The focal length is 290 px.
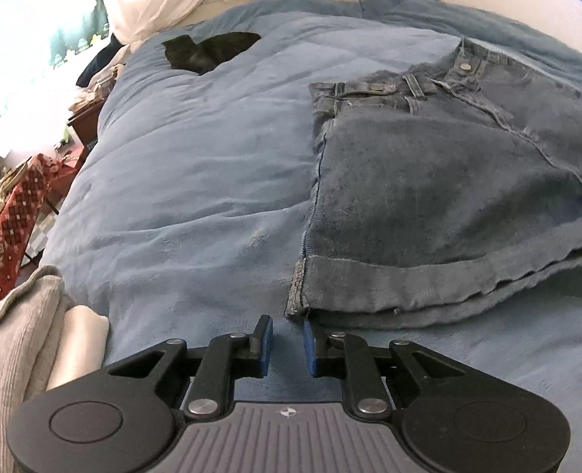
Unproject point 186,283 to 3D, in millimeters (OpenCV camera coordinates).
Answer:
(-78, 34, 201)

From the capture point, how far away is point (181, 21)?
1149 millimetres

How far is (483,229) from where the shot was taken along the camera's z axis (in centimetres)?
17.6

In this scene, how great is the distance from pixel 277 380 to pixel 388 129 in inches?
8.48

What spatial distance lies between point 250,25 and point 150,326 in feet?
4.10

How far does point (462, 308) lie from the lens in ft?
0.49

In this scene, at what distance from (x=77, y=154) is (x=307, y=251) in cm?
191.5

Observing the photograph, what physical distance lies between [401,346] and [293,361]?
0.07 metres

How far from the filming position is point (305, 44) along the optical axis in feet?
2.03

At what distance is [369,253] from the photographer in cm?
18.0

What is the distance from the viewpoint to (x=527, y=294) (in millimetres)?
143

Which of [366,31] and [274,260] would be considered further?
[366,31]

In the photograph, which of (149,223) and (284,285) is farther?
(149,223)

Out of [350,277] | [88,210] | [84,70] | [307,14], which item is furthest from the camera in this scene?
[84,70]

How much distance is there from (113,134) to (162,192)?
0.39 meters

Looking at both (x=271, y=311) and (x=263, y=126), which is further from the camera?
(x=263, y=126)

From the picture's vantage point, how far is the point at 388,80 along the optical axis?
13.67 inches

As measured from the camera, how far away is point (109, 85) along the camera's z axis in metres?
1.17

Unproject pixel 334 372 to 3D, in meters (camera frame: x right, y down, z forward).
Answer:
(0.016, 0.049, 0.094)

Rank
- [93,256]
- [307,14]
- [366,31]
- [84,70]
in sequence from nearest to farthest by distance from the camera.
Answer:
[93,256] < [366,31] < [307,14] < [84,70]

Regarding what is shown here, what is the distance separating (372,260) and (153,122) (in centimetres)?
50.1

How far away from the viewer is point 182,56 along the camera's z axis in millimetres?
809

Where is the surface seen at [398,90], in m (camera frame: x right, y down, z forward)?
(0.141, -0.195, 0.322)
